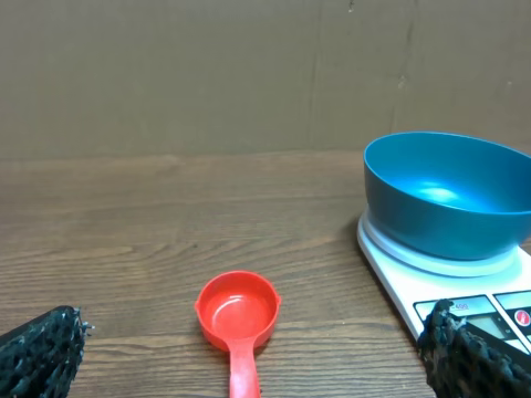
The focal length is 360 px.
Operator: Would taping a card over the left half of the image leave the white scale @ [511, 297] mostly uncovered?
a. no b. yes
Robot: b.
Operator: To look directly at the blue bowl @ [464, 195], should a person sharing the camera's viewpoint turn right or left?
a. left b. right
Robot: b.
